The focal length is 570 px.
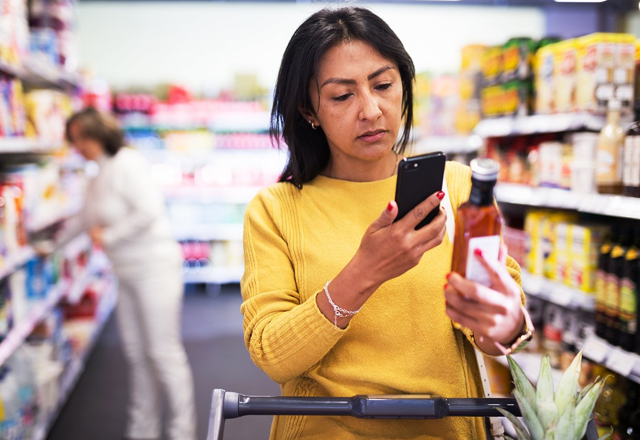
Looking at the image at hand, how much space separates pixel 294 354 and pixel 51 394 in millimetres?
2685

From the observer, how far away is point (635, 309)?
197cm

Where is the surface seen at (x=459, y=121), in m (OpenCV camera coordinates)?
(0.92, -0.65, 3.77)

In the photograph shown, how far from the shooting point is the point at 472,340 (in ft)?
4.39

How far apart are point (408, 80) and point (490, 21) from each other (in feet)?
23.0

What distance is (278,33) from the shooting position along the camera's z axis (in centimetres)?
760

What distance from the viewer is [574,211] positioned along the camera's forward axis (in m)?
2.89

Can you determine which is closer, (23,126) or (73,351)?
(23,126)

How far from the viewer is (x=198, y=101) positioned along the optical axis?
22.3 feet

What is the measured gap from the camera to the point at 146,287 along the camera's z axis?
10.1 ft

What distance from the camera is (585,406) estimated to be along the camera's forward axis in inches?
39.2

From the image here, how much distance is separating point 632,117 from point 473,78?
1489mm

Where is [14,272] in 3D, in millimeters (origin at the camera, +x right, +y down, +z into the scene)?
(-1510, 260, 2824)

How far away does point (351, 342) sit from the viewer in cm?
133

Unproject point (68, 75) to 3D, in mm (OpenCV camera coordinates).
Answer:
(-1854, -1065, 4225)

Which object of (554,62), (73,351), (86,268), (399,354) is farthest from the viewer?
(86,268)

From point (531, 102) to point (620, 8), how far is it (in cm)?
577

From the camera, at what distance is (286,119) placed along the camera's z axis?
4.81 feet

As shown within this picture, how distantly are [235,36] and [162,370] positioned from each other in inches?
219

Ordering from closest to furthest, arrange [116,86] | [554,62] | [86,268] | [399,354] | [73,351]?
[399,354], [554,62], [73,351], [86,268], [116,86]

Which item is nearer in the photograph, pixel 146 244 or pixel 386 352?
pixel 386 352

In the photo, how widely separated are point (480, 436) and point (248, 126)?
5.76 m
